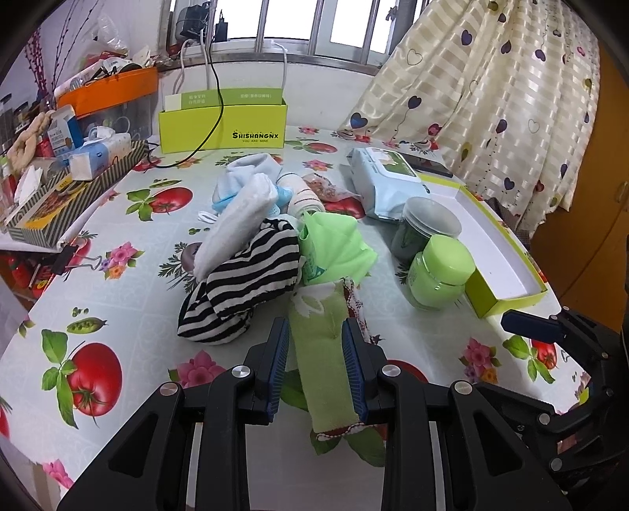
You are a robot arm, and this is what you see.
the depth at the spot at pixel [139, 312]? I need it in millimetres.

171 mm

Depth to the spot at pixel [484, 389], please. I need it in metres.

0.089 m

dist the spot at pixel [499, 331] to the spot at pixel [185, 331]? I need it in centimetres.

31.4 cm

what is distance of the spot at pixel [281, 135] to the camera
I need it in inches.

17.6 in

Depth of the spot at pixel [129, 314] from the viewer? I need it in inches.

6.6 in

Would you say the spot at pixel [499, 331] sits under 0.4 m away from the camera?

yep

